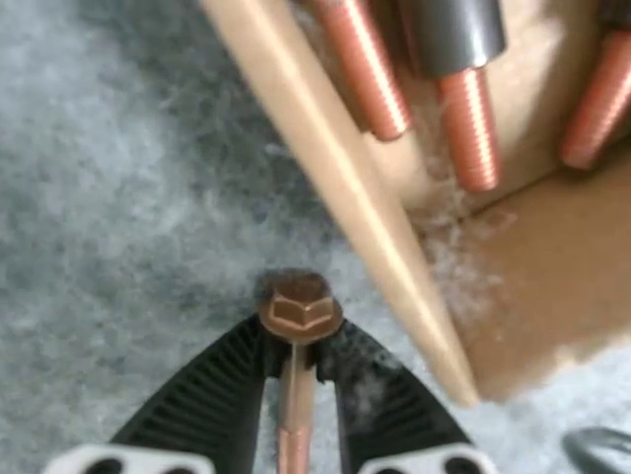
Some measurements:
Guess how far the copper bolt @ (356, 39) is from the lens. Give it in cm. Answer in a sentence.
The copper bolt @ (356, 39) sits 8.0 cm from the camera.
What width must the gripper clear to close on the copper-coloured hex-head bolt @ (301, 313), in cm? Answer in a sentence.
The copper-coloured hex-head bolt @ (301, 313) is roughly 1.8 cm across.
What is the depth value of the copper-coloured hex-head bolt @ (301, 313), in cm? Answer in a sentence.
From where the picture was taken, the copper-coloured hex-head bolt @ (301, 313) is about 10.1 cm away.
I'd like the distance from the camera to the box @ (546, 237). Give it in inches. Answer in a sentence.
The box @ (546, 237) is at a depth of 3.4 in.
